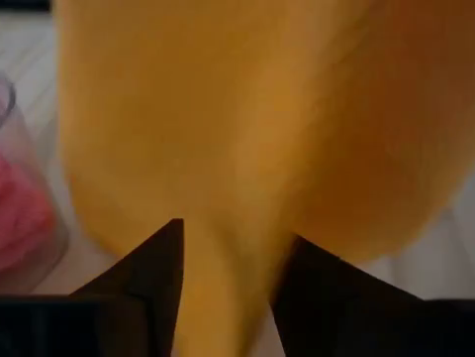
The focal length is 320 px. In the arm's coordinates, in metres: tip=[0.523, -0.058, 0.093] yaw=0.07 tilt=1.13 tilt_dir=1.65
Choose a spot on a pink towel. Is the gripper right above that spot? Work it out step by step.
Pink towel: at (2, 223)
Spot straight below the gripper: (218, 332)
Offset right in the picture ≈ -0.110 m
Offset up in the picture ≈ 0.034 m
Picture right, in the arm's axes = (cos(yaw), sin(yaw)) = (cos(0.07), sin(0.07)) = (0.998, 0.070)
Picture up, in the arm's axes = (-sin(yaw), cos(yaw)) = (-0.070, 0.998)
Move = offset right × picture right + offset up × picture up = -0.110 × (0.998, 0.070) + 0.034 × (-0.070, 0.998) = (-0.112, 0.026) m
Target = tip + move = (0.523, -0.058) + (-0.112, 0.026) = (0.411, -0.032) m
Distance to move = √((-0.112)² + 0.026²) = 0.115 m
Lined up (within 0.02 m)? 0.115 ≥ 0.02, so no
